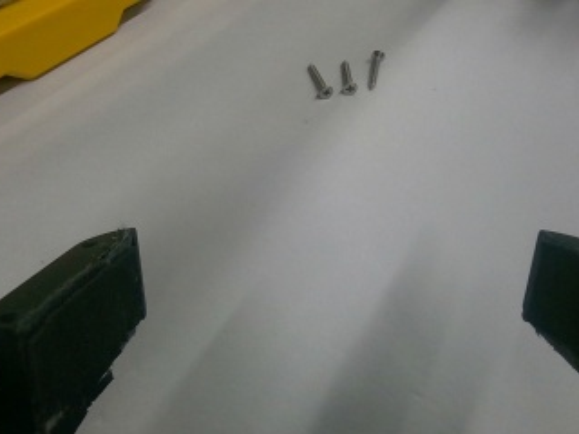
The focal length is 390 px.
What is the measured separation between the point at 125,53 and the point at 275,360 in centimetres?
16.5

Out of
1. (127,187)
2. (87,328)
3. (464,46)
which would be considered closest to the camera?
(87,328)

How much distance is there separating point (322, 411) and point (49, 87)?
0.584ft

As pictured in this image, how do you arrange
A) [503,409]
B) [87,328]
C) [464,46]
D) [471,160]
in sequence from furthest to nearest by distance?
[464,46]
[471,160]
[503,409]
[87,328]

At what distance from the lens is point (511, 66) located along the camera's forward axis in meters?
0.218

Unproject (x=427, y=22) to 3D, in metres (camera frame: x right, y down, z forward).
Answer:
(0.084, -0.118, 0.234)

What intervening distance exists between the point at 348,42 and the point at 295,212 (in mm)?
118

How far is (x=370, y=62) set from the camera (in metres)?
0.209

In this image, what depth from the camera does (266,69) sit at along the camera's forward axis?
0.198 metres

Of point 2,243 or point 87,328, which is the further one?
point 2,243

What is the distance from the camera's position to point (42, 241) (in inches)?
5.48

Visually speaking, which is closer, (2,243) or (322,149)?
(2,243)

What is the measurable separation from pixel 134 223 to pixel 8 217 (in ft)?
0.147

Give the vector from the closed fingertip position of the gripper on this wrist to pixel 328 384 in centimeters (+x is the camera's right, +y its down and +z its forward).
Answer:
(0.0, 4.4, 0.8)

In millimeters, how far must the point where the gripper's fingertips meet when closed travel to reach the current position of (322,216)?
41

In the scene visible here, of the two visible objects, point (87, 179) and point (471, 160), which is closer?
point (87, 179)

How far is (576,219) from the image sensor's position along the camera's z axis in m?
0.163

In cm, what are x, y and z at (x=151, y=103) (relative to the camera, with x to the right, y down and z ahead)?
(-6.3, -5.1, 17.9)

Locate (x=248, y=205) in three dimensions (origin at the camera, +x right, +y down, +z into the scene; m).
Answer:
(-0.016, -0.005, 0.154)

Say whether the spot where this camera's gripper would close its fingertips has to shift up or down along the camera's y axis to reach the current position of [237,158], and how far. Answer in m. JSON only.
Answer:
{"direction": "up", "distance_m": 0.032}

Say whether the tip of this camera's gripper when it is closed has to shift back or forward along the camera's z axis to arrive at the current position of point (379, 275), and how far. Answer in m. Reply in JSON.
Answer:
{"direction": "forward", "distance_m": 0.029}

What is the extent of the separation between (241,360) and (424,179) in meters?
0.105

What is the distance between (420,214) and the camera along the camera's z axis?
158 millimetres

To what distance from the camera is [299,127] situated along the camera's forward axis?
0.179 m

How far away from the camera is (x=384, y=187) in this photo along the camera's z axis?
0.538ft

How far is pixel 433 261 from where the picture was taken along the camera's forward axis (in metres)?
0.147

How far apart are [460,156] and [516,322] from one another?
77 mm
